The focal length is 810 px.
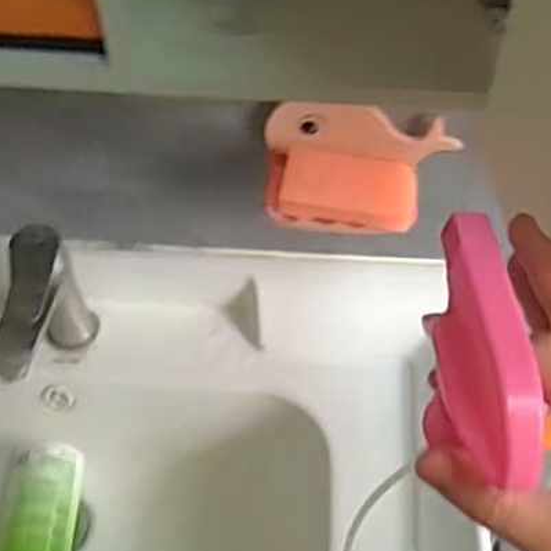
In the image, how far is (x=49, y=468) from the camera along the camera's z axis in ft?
2.569

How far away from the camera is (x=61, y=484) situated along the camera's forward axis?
780mm

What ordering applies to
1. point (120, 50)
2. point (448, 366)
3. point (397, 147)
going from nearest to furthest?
point (448, 366)
point (120, 50)
point (397, 147)

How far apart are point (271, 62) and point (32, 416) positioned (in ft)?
1.477

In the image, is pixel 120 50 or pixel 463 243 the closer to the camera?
pixel 463 243

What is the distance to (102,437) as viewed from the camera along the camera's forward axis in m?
0.821

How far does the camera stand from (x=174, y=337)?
0.824m

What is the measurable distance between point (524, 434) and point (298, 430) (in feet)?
1.805

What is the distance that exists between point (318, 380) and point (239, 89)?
1.061 ft

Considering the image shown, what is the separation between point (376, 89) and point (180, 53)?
0.442 feet

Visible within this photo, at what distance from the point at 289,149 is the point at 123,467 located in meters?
0.370

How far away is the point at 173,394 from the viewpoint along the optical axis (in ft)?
2.693

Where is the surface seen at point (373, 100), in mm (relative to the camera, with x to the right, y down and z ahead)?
(69, -123, 563)

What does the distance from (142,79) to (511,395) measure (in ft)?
1.173

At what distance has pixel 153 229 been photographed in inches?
31.89

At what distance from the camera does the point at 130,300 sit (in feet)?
2.712

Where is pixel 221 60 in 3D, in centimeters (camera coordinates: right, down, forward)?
(-3.6, -14.5, 54.8)

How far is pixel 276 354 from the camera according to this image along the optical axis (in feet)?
2.618

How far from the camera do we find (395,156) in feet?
2.171

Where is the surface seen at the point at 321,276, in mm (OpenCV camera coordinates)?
(45, 1, 777)

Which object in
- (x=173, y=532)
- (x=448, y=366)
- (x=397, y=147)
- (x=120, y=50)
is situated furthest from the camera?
(x=173, y=532)

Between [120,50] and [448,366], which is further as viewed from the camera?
[120,50]

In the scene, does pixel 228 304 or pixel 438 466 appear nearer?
pixel 438 466
